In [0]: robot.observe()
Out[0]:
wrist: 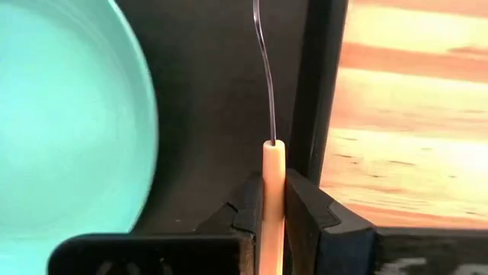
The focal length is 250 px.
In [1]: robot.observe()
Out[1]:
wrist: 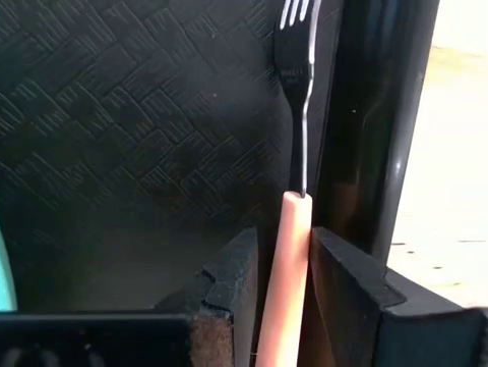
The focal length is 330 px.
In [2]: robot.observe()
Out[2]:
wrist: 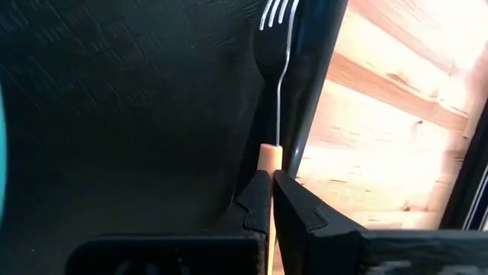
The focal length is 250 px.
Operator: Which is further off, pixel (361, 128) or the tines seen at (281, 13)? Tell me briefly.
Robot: My answer is pixel (361, 128).
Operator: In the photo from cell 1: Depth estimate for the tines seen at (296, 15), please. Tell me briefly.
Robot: Its depth is about 10.1 cm.
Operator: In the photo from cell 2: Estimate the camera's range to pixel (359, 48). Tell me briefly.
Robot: Depth: 15.7 cm.
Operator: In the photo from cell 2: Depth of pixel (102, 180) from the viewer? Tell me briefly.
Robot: 10.0 cm.
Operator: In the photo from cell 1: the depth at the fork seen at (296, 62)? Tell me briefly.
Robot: 10.1 cm or so.
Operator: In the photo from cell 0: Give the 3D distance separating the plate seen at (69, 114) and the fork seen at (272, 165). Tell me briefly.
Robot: About 16.9 cm.
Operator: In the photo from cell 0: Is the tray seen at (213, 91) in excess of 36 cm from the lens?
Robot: no
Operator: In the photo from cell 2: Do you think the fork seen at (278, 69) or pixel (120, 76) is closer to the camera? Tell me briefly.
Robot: Pixel (120, 76), I think.
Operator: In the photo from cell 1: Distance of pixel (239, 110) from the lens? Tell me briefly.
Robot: Its depth is about 10.9 cm.
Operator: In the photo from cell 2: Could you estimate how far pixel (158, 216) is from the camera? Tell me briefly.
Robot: I'd estimate 11.6 cm.
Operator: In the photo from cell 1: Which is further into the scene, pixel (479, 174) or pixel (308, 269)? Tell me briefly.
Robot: That would be pixel (479, 174).
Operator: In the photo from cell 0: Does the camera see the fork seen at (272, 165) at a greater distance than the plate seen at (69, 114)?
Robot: no
